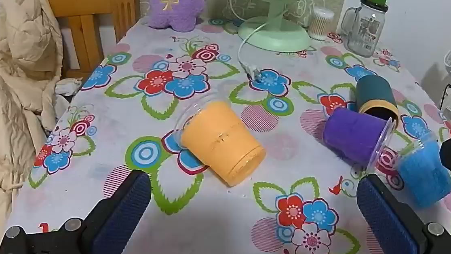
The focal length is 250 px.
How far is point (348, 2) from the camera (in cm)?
63.3
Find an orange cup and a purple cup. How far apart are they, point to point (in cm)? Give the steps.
Orange cup: at (223, 142), depth ≈ 24.1 cm
Purple cup: at (357, 138), depth ≈ 27.0 cm
Offset in the image plane ≈ 15.1 cm
Depth offset = 27.0 - 24.1 = 2.9 cm
Straight-line distance = √(offset in the image plane² + depth offset²) = √(15.1² + 2.9²) = 15.4 cm
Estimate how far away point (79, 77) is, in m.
0.66
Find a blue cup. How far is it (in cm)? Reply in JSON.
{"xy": [425, 172], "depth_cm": 23.5}
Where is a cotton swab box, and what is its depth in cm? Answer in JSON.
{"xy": [321, 23], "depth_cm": 59.1}
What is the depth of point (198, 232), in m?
0.21
